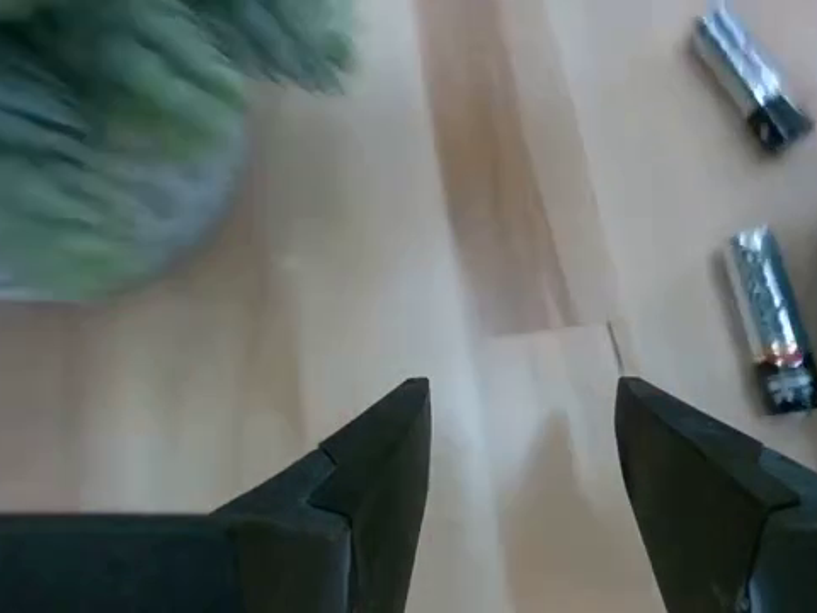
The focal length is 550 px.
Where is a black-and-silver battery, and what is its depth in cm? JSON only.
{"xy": [785, 365], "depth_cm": 14.2}
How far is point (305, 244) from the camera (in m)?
0.15
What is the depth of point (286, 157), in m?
0.16
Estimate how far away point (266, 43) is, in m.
0.09
